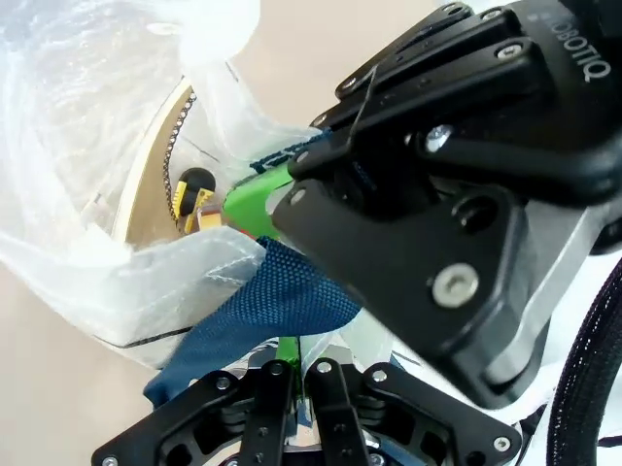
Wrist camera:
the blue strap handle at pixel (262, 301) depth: 11.9 cm.
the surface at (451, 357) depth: 3.8 cm.
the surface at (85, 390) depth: 27.8 cm.
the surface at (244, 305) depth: 11.9 cm.
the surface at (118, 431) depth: 29.4 cm.
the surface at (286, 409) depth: 9.2 cm.
